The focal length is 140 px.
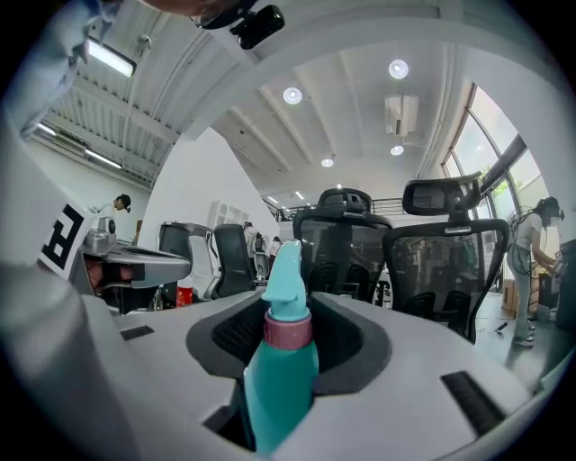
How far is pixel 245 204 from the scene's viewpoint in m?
3.894

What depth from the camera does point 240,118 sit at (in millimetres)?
4138

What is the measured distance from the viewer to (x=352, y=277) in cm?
61.0

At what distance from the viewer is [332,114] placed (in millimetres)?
3695

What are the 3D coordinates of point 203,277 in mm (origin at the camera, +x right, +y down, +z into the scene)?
(-784, 476, 1107)

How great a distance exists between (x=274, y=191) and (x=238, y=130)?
3.280 metres

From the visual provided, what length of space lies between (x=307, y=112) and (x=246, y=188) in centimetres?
350.0

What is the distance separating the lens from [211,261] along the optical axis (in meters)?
1.097

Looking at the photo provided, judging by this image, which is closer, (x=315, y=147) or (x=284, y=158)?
(x=315, y=147)

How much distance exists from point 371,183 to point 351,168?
1.032 meters

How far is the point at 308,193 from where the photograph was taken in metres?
6.196

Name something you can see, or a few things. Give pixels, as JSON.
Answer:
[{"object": "spray bottle", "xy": [281, 366]}]

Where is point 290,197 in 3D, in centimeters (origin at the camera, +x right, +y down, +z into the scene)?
(12.0, -147.4, 672.5)

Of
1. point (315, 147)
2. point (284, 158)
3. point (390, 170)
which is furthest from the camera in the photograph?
point (284, 158)

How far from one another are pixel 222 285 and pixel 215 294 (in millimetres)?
94

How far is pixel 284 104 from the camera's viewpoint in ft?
12.429

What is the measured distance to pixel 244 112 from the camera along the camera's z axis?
4.027 metres

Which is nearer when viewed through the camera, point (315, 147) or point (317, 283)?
point (317, 283)
